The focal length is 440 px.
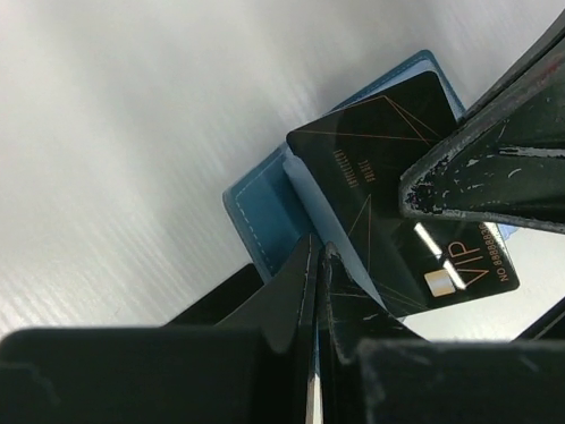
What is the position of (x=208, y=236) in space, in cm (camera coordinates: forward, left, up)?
(19.8, 3.2, -1.1)

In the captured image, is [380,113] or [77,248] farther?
[77,248]

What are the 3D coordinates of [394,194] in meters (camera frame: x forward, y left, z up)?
(0.149, -0.038, 0.006)

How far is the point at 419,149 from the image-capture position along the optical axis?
0.471 feet

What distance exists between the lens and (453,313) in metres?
0.224

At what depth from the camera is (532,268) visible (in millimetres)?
231

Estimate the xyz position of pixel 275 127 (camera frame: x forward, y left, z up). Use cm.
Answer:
(20.0, 0.3, 3.8)

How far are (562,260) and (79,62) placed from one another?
25.8 centimetres

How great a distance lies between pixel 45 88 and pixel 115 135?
0.032 metres

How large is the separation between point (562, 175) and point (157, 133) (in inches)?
6.00

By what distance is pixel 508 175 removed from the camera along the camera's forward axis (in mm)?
128

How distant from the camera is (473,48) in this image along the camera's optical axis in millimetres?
215

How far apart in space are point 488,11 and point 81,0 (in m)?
0.191

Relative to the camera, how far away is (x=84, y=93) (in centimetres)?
18.5

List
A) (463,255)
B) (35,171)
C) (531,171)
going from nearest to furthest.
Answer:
(531,171)
(463,255)
(35,171)

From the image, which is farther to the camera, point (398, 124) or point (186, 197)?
point (186, 197)

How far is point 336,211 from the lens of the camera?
0.152 metres

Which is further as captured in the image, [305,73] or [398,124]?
[305,73]

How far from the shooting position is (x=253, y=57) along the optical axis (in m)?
0.196

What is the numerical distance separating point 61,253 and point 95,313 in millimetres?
29

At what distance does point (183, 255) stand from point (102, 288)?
0.035m

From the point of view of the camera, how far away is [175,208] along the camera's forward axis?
19.5 centimetres

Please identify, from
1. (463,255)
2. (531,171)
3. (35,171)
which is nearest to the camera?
(531,171)
